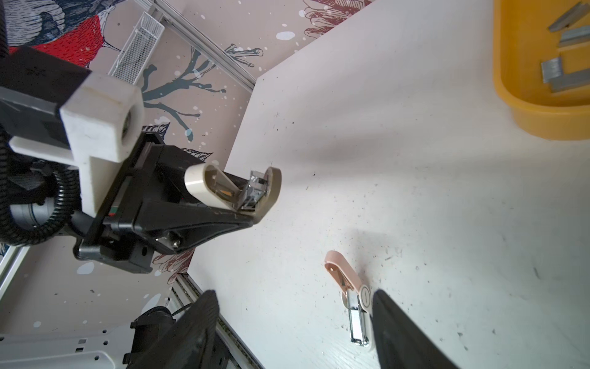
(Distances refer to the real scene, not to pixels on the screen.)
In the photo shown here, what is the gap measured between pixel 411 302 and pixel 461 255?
7.0 cm

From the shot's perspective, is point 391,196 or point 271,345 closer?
point 391,196

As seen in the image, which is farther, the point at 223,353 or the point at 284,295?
the point at 223,353

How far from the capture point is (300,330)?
1.009 feet

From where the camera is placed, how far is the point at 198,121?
749 millimetres

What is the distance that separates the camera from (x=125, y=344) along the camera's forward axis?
0.34m

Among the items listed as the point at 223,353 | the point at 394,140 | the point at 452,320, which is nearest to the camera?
the point at 452,320

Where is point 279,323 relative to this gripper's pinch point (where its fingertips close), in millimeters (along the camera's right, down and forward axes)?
(-23, 168, 244)

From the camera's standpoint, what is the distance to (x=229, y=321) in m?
0.43

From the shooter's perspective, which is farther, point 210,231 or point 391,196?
point 391,196

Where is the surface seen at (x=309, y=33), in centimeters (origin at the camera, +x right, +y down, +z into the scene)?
(4.5, -40.5, 60.9)

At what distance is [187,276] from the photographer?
0.67 metres

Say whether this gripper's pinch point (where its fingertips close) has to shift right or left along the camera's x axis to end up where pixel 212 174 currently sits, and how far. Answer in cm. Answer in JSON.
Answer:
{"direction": "left", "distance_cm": 5.8}

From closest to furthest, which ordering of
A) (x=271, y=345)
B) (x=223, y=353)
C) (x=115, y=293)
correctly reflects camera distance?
1. (x=271, y=345)
2. (x=223, y=353)
3. (x=115, y=293)

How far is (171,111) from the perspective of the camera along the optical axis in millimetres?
695

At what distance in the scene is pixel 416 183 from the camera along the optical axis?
26.4 cm

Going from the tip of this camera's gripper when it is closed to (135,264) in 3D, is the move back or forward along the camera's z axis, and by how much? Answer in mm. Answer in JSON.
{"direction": "forward", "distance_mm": 61}

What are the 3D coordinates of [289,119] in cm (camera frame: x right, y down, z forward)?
(-1.3, -15.0, 54.1)

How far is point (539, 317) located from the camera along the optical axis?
0.16 m

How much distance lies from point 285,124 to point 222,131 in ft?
1.19

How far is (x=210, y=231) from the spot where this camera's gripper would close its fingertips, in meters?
0.11

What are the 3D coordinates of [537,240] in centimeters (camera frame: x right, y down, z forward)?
(21.0, 4.8, 17.8)

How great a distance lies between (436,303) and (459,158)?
152mm

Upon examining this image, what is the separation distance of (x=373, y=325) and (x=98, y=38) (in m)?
0.87

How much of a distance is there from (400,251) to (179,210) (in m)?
0.24

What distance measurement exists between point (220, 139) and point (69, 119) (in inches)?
29.41

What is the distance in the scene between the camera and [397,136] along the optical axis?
30.6 centimetres
